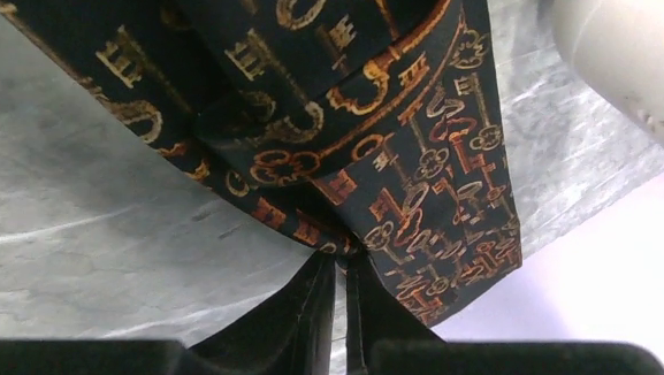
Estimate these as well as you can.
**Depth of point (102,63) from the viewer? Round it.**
The depth is 6 cm.

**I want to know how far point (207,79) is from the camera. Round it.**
Estimated at 7 cm.

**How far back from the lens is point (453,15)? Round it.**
Maybe 8 cm.

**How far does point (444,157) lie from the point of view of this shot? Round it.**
The camera is 12 cm from point (444,157).

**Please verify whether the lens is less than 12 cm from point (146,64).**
Yep

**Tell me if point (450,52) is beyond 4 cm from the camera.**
Yep

